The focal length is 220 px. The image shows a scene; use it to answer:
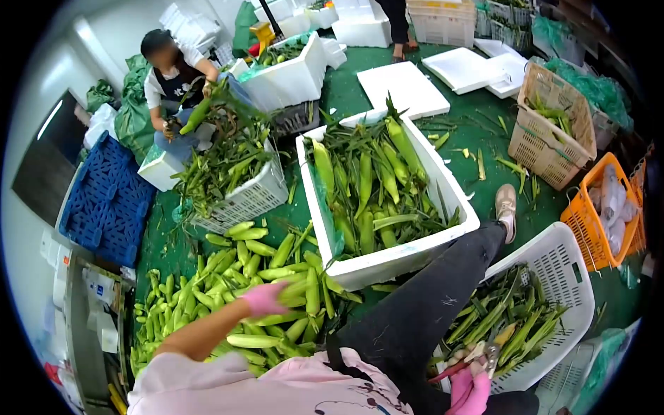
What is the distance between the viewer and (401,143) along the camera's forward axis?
0.76 metres

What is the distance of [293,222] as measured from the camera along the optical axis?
1.06 meters

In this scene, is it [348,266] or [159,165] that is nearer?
[348,266]

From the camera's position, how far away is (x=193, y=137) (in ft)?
3.71

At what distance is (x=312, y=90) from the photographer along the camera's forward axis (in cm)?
119.2

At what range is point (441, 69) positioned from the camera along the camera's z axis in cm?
114.9

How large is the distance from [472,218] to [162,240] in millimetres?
1995

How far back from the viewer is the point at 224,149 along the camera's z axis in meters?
0.95

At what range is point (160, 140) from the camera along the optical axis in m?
0.94

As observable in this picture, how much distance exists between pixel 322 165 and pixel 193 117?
598 mm

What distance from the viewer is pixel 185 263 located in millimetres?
1172

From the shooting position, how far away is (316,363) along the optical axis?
0.33 meters

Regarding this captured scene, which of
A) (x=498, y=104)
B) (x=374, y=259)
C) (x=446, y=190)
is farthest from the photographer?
(x=498, y=104)

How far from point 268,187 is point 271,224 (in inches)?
8.98

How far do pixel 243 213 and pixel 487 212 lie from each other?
1.18 meters

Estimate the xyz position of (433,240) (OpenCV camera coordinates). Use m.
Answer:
(0.260, 0.086, 0.508)

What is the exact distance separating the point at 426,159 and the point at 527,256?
0.61 metres

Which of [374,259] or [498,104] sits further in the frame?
[498,104]

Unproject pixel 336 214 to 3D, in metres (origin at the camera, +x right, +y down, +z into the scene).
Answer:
(0.018, 0.027, 0.838)

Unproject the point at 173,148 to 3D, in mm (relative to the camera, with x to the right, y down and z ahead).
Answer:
(-985, -361, 1042)

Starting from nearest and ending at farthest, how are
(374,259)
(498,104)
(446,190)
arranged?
(374,259), (446,190), (498,104)

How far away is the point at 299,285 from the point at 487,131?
4.129 ft
